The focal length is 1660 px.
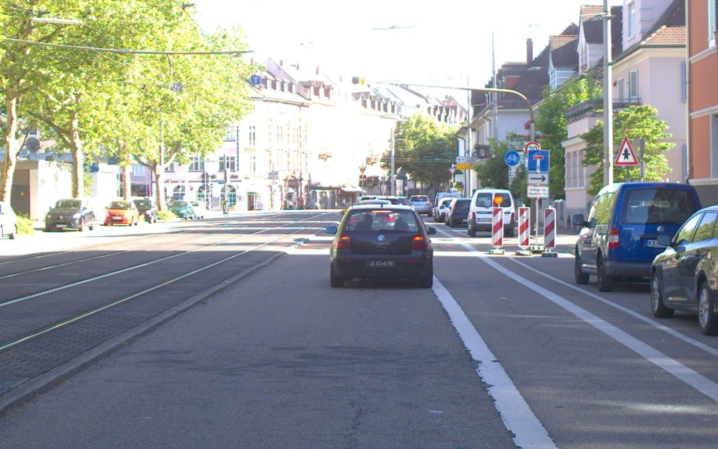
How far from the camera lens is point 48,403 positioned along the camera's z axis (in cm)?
1202

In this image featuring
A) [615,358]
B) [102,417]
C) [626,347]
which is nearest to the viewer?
[102,417]

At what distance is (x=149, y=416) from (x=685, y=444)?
3.65 m

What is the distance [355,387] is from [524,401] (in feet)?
4.80

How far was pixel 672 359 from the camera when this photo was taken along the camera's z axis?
628 inches

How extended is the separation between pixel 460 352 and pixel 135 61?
5115 cm

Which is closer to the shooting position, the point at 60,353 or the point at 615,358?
the point at 60,353

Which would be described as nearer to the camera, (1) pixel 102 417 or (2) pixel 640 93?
(1) pixel 102 417

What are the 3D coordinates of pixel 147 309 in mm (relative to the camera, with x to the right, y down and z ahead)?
(-2601, 1033, 20388)

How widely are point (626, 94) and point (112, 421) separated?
63.1 m

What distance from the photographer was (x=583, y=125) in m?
70.4

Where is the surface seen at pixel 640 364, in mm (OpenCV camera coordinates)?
(2642, 1303, 15473)

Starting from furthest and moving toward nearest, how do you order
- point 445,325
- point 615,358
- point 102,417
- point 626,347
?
1. point 445,325
2. point 626,347
3. point 615,358
4. point 102,417

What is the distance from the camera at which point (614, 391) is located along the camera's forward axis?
13.2 metres

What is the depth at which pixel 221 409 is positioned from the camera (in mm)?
11831

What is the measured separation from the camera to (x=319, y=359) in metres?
15.6

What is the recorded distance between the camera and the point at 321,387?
1326 cm

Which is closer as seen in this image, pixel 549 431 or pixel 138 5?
pixel 549 431

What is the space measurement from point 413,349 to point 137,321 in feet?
12.3

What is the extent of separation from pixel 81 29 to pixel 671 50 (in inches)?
899

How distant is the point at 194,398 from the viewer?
41.6ft

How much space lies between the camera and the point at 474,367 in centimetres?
1494

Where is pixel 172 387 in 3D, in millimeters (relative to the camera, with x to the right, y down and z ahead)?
(-1482, 1284, 13178)
